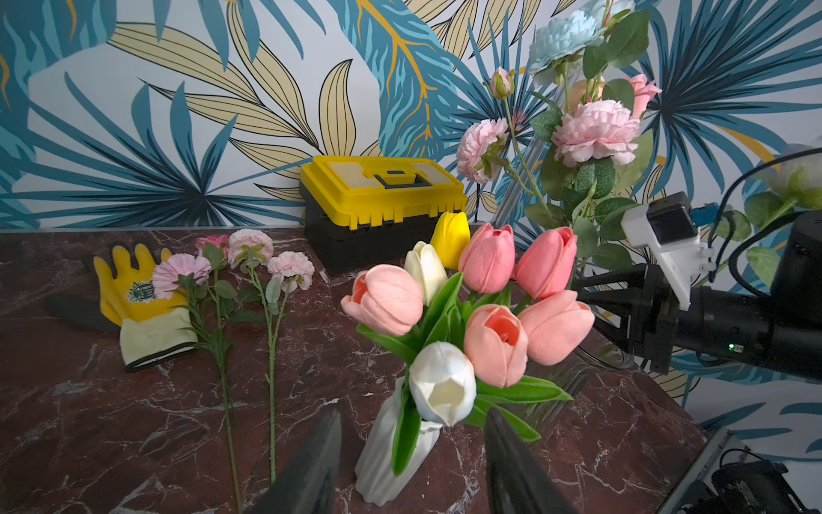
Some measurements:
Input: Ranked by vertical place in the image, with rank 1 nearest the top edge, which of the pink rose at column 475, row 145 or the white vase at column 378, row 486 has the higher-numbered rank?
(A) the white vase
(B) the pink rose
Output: A
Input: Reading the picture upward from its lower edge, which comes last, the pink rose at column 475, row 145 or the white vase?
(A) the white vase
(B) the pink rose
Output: B
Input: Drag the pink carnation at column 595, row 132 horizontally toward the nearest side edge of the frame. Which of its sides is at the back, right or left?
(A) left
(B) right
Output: A
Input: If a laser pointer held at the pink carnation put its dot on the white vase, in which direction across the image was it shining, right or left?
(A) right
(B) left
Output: B
